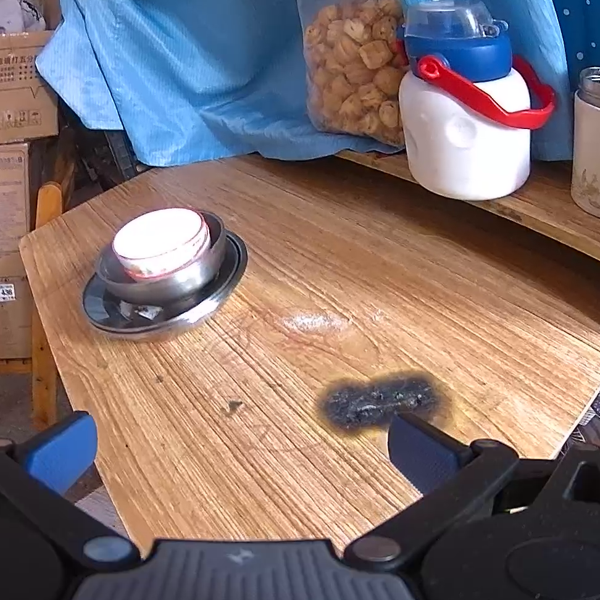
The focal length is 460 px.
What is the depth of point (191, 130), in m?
0.701
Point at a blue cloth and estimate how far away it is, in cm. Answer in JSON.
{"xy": [176, 45], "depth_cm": 61.2}
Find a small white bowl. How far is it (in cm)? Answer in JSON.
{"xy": [166, 240], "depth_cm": 38.6}
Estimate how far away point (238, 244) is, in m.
0.422
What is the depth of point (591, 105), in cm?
22.3
